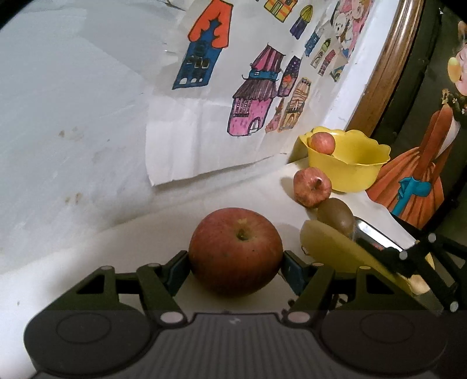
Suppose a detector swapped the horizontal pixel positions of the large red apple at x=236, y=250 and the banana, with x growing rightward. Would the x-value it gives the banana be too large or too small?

too small

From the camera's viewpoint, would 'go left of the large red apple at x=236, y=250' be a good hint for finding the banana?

no

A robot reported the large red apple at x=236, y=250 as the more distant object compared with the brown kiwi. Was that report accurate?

no

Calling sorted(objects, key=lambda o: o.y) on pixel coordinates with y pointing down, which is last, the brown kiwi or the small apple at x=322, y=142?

the brown kiwi

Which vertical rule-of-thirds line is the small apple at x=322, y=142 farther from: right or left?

left

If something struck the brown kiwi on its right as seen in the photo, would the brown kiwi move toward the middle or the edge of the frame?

the middle

